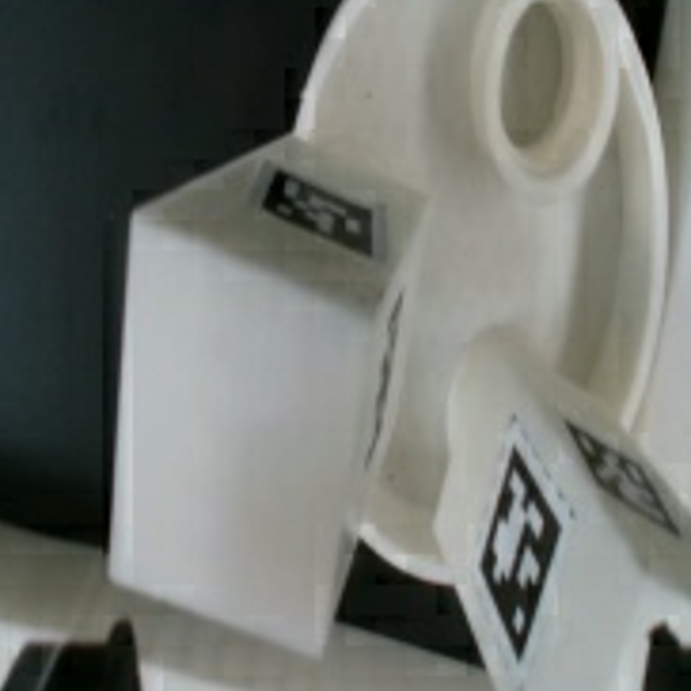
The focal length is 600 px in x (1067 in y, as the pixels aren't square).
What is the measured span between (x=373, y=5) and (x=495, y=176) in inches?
1.73

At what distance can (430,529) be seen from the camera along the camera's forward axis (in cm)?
18.3

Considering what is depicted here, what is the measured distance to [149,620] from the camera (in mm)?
186

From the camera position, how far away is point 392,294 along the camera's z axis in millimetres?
104

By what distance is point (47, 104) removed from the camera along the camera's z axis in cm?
17.8

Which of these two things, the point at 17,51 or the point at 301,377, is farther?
the point at 17,51

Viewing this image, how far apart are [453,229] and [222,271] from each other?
10.2 cm

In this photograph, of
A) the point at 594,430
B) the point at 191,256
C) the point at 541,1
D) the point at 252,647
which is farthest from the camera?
the point at 252,647

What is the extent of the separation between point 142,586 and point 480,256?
0.113m

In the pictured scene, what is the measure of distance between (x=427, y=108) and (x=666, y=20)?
6.9 cm

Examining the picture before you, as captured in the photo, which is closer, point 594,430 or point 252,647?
point 594,430

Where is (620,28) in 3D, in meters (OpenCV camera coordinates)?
(0.066, -0.042, 0.143)

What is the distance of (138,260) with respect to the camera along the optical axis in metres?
0.087

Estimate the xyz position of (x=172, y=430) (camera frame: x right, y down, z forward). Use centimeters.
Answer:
(-2.6, 0.7, 9.2)

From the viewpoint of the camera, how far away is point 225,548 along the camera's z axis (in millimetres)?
95

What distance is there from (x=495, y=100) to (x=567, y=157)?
22 mm

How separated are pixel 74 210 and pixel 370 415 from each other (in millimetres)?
121

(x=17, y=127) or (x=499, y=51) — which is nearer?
(x=499, y=51)

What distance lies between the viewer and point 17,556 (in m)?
0.190

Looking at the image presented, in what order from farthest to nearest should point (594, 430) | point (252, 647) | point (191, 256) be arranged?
point (252, 647) > point (594, 430) > point (191, 256)

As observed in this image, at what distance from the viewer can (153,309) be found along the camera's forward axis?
8.8 cm

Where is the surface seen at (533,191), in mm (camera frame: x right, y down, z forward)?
(48, -22, 153)

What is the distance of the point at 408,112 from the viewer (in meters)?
0.168
